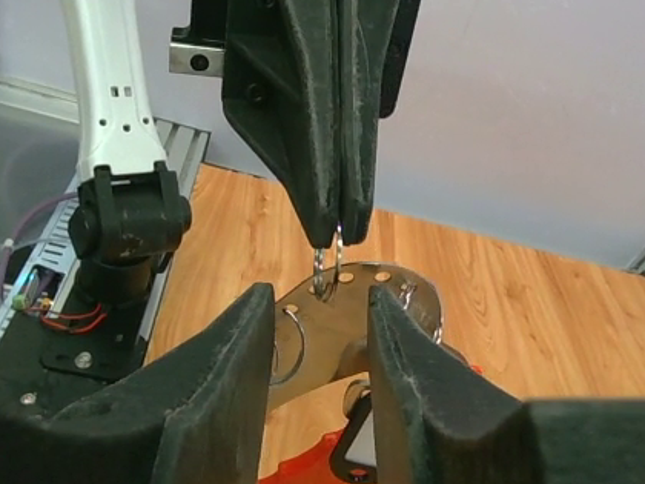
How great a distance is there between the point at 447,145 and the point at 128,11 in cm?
48.1

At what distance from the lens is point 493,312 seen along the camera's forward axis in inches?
29.09

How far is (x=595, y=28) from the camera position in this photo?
0.714 metres

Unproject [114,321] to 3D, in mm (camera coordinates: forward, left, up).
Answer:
(555, 190, -73)

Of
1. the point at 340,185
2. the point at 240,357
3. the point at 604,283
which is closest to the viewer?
the point at 240,357

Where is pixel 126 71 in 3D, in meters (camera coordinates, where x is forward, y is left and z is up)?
(0.484, 0.158, 0.138)

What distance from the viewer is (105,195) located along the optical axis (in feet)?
1.529

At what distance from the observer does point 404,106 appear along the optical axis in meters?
0.789

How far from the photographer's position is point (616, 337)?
780mm

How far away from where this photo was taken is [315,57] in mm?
146

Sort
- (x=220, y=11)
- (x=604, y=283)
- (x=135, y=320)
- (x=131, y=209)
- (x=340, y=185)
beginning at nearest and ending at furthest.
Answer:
(x=340, y=185)
(x=220, y=11)
(x=131, y=209)
(x=135, y=320)
(x=604, y=283)

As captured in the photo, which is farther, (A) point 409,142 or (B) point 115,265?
(A) point 409,142

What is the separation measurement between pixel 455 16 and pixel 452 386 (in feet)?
2.308

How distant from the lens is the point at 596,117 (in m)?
0.793

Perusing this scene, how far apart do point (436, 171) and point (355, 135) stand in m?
0.733

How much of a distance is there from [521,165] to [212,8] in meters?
0.732

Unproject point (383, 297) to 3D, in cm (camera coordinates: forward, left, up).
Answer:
(13.4, -1.4, -1.2)

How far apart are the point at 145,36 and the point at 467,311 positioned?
0.519 meters

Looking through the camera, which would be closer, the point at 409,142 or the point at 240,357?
the point at 240,357

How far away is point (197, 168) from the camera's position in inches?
30.16

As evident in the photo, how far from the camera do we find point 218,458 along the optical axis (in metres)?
0.087

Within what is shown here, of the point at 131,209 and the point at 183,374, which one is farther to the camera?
the point at 131,209

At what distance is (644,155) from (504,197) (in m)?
0.204
